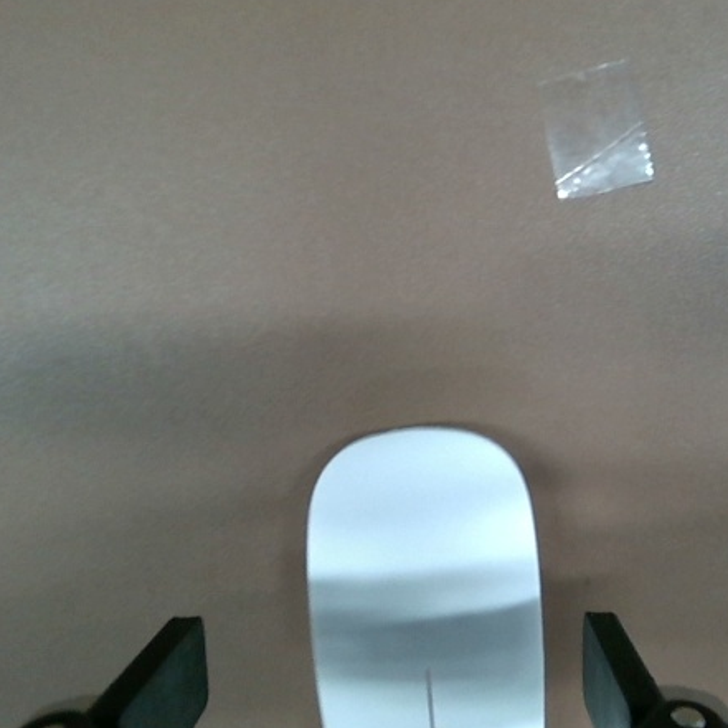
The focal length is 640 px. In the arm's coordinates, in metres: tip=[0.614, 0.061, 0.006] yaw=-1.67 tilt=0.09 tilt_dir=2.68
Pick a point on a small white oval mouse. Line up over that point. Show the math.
Small white oval mouse: at (423, 552)
Going straight down, the gripper lands at: (397, 626)
Error right in the picture ≈ 0.007 m
Error up in the picture ≈ 0.019 m
Picture right, in the arm's axes = (cos(yaw), sin(yaw)) = (cos(-1.67), sin(-1.67)) = (-0.099, -0.995)
Picture up, in the arm's axes = (-sin(yaw), cos(yaw)) = (0.995, -0.099)
Move = error right × picture right + error up × picture up = 0.007 × (-0.099, -0.995) + 0.019 × (0.995, -0.099) = (0.018, -0.009) m
New position = tip + move = (0.614, 0.061) + (0.018, -0.009) = (0.632, 0.052) m
Length of the move = √(0.018² + (-0.009)²) = 0.02012 m
Lined up already (within 0.02 m)? 0.02012 ≥ 0.02, so no
